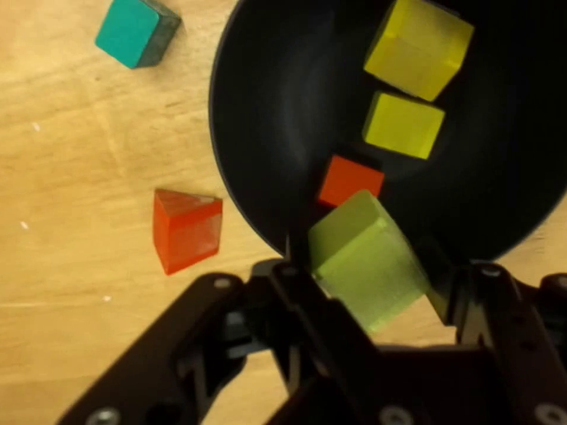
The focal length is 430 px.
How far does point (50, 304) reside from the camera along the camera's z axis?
0.33 m

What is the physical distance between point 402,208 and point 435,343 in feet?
0.40

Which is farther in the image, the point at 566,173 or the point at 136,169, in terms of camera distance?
the point at 136,169

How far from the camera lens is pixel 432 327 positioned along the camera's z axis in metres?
0.31

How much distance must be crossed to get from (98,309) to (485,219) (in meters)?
0.28

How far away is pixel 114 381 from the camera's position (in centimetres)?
8.4

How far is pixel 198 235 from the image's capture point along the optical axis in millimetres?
275

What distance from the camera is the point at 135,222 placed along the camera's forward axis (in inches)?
11.77

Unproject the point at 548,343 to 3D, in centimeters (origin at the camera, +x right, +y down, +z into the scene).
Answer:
(5.4, 2.7, 8.7)

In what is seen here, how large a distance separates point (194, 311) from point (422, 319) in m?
0.24

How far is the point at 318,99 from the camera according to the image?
0.831 feet

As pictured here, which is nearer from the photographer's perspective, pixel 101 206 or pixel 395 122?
pixel 395 122

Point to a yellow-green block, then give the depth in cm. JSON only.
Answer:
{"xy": [374, 268], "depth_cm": 14.7}

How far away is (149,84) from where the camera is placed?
264 millimetres

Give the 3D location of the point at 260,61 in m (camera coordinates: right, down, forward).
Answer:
(-0.012, -0.076, 0.218)

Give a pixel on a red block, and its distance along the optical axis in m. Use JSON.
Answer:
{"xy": [349, 179], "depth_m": 0.250}

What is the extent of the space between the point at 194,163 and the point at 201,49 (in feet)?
0.23

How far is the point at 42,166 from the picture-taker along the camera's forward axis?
0.29 m

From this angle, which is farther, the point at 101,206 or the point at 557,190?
the point at 101,206
